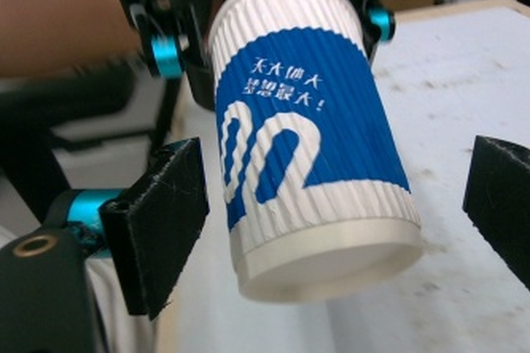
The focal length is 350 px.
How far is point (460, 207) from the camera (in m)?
0.263
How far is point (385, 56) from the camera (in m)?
0.455
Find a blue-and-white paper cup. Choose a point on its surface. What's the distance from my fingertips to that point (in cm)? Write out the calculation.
Where the fingertips would meet: pixel (335, 202), depth ≈ 11.2 cm
Blue-and-white paper cup: pixel (323, 217), depth ≈ 9.2 cm
Ahead = object depth - fingertip depth = 9.2 - 11.2 = -2.0 cm
Right of the fingertips ≈ -0.5 cm
Down from the fingertips ≈ 0.2 cm
Total distance = √(ahead² + right² + down²) = √((-2.0)² + (-0.5)² + 0.2²) = 2.1 cm
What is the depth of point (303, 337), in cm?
20.3
